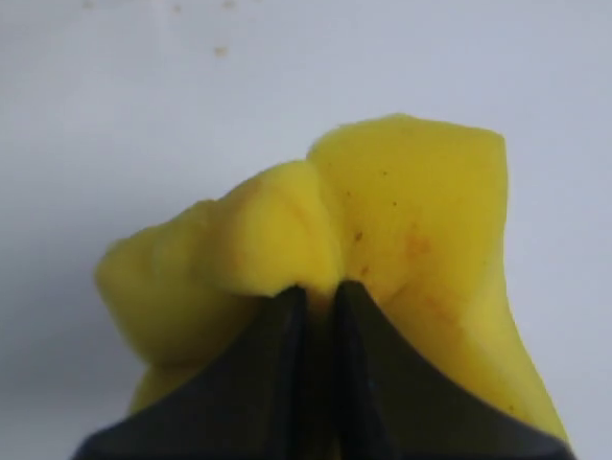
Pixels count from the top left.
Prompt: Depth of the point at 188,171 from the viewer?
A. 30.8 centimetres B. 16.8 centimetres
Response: A. 30.8 centimetres

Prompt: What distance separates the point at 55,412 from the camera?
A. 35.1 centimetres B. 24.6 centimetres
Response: B. 24.6 centimetres

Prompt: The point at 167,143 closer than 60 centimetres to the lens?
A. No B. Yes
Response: B. Yes

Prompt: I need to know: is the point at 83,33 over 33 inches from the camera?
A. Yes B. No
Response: B. No

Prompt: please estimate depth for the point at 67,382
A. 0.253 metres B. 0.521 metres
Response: A. 0.253 metres

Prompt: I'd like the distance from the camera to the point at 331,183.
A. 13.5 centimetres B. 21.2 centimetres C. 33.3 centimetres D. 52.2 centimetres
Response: A. 13.5 centimetres

